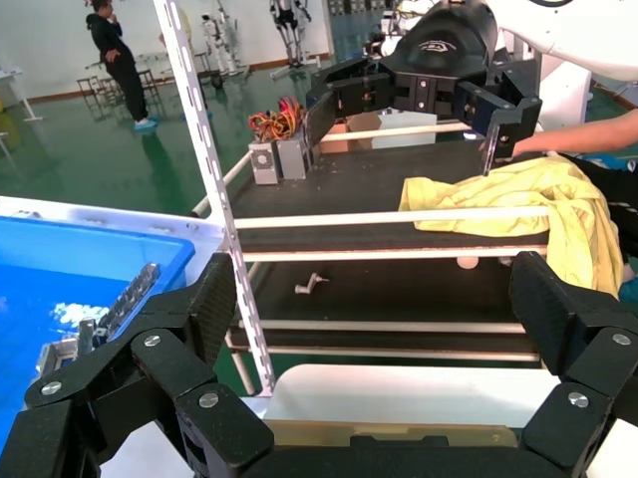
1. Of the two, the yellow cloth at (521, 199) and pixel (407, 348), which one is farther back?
Looks like pixel (407, 348).
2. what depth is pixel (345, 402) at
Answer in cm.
Somewhere near 73.6 centimeters.
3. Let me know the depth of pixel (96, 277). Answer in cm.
Roughly 60.1 centimeters from the viewpoint.
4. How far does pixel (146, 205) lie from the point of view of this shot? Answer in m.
It's about 3.673 meters away.
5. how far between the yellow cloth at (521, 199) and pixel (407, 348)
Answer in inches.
Around 21.7 inches, point to point.
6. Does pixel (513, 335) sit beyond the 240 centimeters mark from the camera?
no
